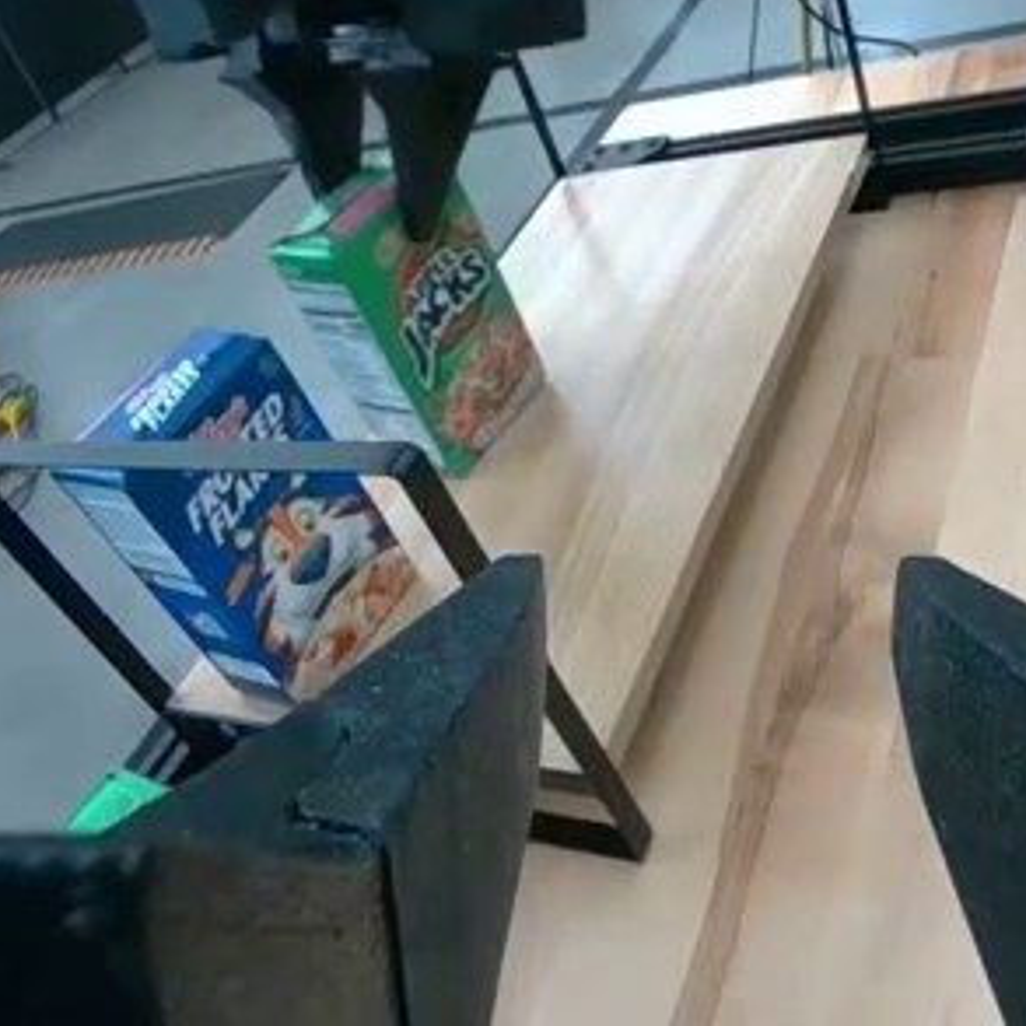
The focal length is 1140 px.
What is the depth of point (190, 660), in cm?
43.7
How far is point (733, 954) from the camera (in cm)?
33.5
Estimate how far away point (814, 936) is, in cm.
33.1
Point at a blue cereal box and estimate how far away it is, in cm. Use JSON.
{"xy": [271, 565], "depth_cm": 39.0}
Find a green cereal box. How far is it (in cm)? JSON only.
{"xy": [404, 302], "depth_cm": 45.6}
